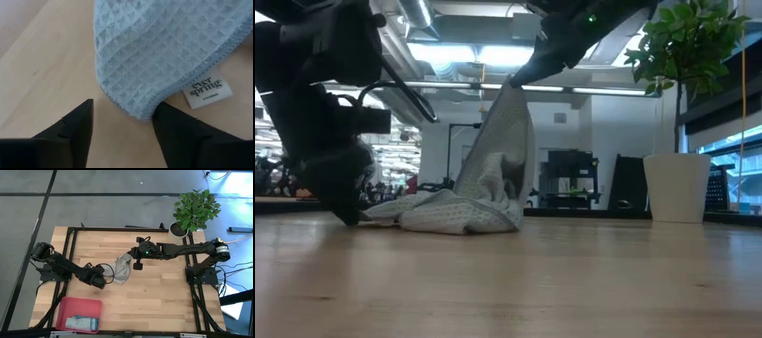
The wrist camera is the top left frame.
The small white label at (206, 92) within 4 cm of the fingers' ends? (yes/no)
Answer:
No.
